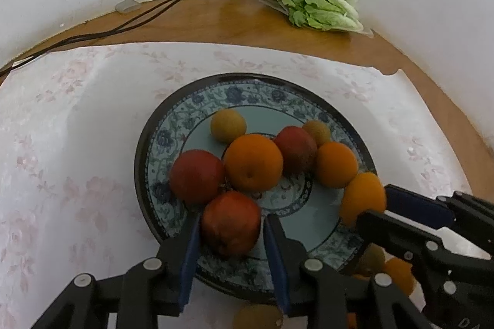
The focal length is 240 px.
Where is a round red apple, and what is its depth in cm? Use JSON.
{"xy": [231, 224], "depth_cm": 11.2}
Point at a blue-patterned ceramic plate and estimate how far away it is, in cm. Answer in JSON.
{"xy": [179, 112], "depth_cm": 17.0}
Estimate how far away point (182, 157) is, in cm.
12.9
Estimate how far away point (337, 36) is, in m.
0.363
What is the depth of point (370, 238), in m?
0.114
